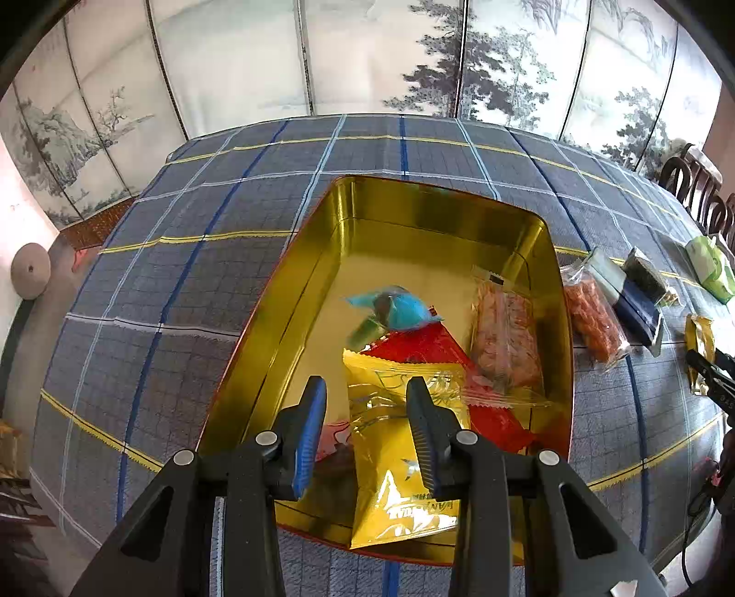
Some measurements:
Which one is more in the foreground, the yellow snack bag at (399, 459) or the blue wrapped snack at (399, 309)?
yellow snack bag
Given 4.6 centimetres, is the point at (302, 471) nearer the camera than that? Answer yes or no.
no
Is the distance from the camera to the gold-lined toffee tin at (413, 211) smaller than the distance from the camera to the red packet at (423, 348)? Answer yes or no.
no
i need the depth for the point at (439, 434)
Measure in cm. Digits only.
7.8
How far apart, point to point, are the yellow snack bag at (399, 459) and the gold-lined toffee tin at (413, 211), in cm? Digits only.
19.3
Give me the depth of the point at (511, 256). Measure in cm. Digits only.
22.5
